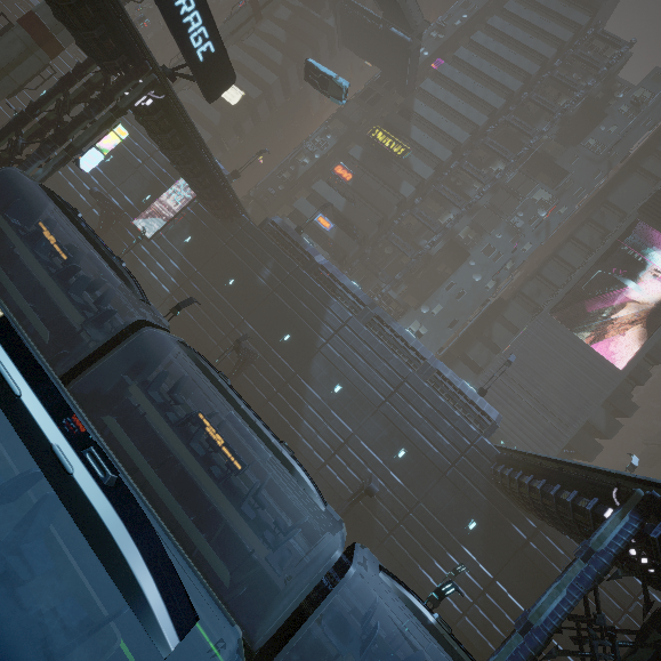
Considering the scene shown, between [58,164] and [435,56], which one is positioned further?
[435,56]

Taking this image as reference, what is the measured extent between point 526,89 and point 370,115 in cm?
1816

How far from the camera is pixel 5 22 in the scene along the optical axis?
3915cm

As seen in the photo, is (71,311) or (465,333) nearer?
(71,311)

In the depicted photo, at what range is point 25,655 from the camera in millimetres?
3864

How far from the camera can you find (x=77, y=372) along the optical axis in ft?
33.6

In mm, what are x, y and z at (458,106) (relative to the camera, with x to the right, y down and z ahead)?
(14675, -25771, 41802)

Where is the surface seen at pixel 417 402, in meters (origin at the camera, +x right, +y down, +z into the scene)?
(6.02, 4.99, 25.64)

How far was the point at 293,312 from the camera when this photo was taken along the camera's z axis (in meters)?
28.1

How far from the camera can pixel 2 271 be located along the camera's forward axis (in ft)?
36.6

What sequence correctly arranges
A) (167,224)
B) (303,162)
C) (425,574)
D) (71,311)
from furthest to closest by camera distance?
(303,162), (167,224), (425,574), (71,311)

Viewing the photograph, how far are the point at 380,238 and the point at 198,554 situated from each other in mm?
35215

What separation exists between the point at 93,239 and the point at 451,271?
133 feet

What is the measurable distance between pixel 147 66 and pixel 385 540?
30.2 meters

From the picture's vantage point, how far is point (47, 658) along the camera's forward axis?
396 centimetres

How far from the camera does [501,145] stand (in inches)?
1627

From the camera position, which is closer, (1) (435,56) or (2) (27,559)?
(2) (27,559)

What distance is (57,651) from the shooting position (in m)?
3.78

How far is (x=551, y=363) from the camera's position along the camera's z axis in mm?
35888

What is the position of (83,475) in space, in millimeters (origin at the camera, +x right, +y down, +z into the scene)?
(-2443, 1432, 3605)

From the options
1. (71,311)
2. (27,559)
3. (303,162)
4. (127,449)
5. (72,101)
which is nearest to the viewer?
(27,559)

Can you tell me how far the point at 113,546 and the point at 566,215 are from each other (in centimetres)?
4903

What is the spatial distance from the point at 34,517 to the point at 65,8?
63.3 feet
